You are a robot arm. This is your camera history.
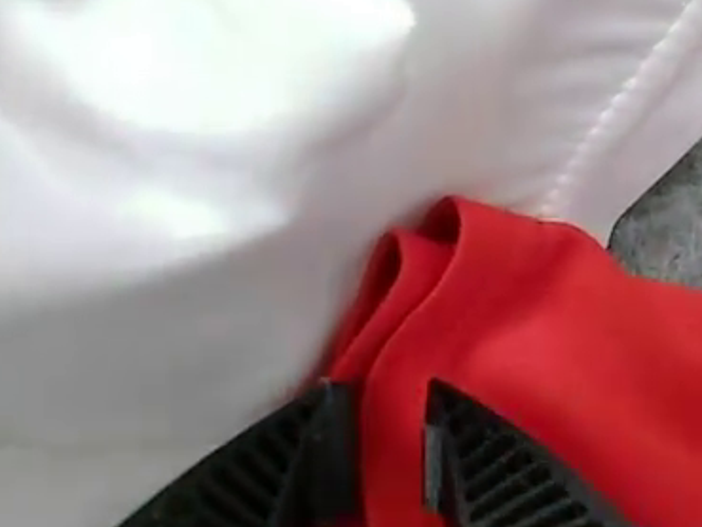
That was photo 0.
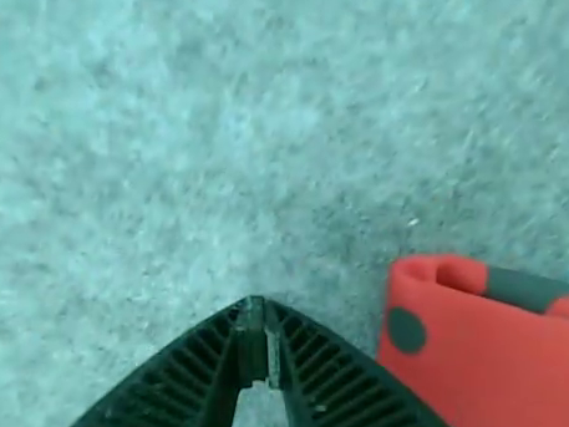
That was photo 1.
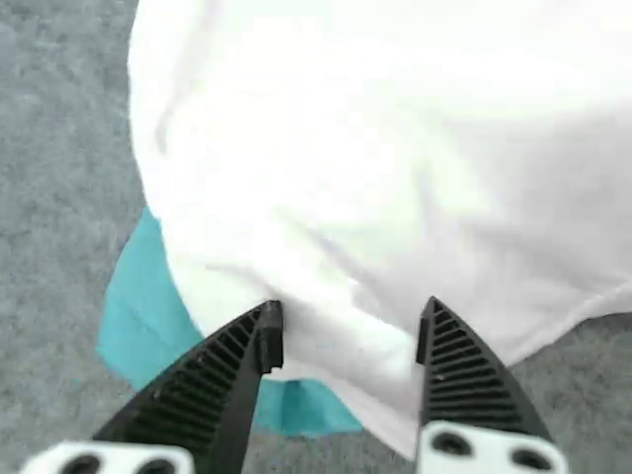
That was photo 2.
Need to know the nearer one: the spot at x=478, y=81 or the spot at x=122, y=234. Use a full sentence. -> In the depth comparison of the spot at x=478, y=81 and the spot at x=122, y=234, the closer one is the spot at x=478, y=81.
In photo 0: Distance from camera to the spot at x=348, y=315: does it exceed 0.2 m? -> no
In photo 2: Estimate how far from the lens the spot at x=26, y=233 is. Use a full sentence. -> The z-distance from the camera to the spot at x=26, y=233 is 0.187 m.
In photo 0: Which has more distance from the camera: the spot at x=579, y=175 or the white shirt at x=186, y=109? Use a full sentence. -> Between the white shirt at x=186, y=109 and the spot at x=579, y=175, the object deeper in the scene is the spot at x=579, y=175.
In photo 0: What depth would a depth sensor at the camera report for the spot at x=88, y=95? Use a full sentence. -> Measured from the camera, the spot at x=88, y=95 is 0.073 m away.
